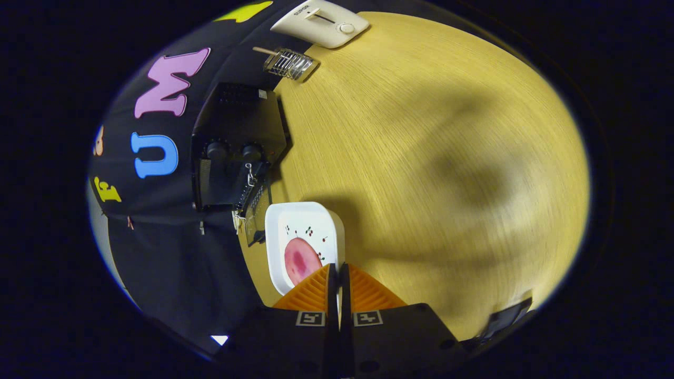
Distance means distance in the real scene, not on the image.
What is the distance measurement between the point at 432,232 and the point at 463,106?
14.3cm

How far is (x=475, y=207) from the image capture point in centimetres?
11.1

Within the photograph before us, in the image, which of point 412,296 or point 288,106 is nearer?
point 412,296

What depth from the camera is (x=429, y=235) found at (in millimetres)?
141

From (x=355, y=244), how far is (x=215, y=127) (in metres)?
0.28

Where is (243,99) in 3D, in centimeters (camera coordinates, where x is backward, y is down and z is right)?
(-23.2, -20.1, -18.8)

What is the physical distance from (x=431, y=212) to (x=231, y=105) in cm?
34.5

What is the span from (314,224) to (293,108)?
25.5 cm

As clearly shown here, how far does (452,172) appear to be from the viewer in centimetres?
12.5

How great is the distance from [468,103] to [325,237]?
0.21 meters

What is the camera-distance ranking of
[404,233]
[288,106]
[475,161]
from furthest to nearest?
[288,106], [404,233], [475,161]

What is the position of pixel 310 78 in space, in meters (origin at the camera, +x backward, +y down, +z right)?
(-0.241, -0.241, -0.058)

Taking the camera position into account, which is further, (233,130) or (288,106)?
(288,106)

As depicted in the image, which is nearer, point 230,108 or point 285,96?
point 230,108

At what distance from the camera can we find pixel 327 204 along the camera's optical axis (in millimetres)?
233

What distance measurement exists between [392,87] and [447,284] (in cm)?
25.3

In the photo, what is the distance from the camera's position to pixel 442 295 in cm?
12.3

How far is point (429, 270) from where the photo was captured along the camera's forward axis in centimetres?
13.9

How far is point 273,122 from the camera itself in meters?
0.26

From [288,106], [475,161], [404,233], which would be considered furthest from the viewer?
[288,106]

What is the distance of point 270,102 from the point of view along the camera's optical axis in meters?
0.28

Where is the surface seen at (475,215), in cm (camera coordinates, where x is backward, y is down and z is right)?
(-11.0, 2.3, 11.5)

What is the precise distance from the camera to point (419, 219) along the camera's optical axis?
0.486ft
